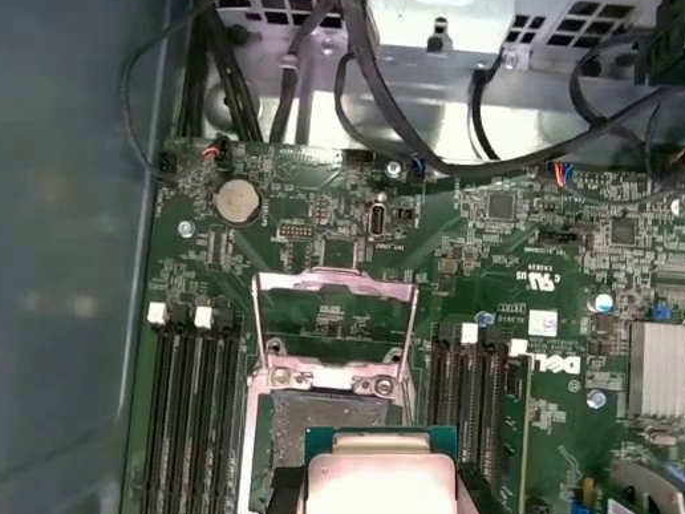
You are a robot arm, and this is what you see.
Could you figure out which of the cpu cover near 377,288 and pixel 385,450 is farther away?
It would be the cpu cover near 377,288.
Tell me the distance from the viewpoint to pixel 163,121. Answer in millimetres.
Looks like 256 millimetres.
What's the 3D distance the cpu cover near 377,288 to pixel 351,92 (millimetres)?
Close to 103 millimetres.
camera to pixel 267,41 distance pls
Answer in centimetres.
Somewhere near 27.7 centimetres.
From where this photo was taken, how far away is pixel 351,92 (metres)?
0.270 metres or so.
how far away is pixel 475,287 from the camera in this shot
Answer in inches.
Around 9.6 inches.
